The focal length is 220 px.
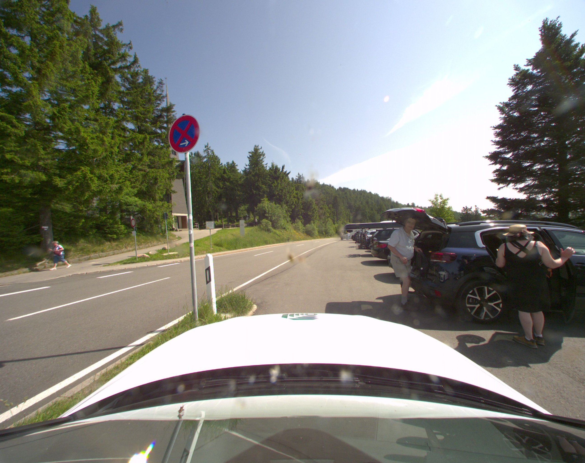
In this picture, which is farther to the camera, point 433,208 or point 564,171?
point 433,208

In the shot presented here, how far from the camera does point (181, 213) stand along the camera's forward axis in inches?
1640

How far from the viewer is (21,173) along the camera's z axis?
11966mm

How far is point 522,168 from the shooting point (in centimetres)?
1036

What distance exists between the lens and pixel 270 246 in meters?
29.3

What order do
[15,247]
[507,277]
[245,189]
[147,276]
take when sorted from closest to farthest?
[507,277] → [147,276] → [15,247] → [245,189]

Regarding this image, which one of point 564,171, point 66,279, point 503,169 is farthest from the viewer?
point 503,169

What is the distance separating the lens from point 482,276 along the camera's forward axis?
12.4 ft

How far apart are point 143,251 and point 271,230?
2530 centimetres

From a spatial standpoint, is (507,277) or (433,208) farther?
(433,208)

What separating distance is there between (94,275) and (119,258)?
6698mm

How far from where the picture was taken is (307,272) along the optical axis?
808cm

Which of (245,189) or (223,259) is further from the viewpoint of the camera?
(245,189)

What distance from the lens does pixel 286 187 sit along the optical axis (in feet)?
182

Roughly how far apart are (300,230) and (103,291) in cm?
6053

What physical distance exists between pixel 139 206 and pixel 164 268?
11.9 metres

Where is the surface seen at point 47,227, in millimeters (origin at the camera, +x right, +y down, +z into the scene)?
(-16232, -189, 14235)

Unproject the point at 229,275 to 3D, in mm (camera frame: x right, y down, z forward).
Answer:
(-2447, 1627, 8019)

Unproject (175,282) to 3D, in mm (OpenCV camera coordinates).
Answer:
(-4020, 1706, 7286)

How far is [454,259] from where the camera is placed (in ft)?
11.9

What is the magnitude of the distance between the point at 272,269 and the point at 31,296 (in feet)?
22.8

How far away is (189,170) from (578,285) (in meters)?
6.29

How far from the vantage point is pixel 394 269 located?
4324 mm
